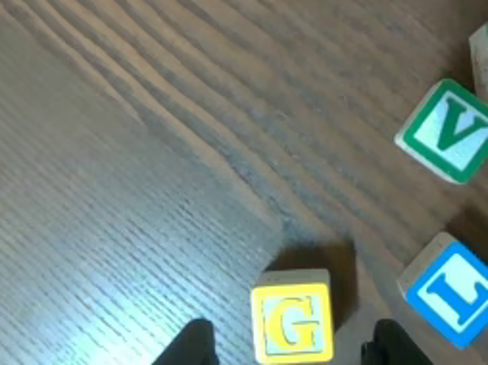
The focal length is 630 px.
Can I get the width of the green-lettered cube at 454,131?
I'd put it at 3.1 cm.
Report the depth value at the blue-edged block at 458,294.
It's about 23.5 cm away.
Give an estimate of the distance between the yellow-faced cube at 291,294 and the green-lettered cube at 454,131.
About 8.8 cm, straight-line.
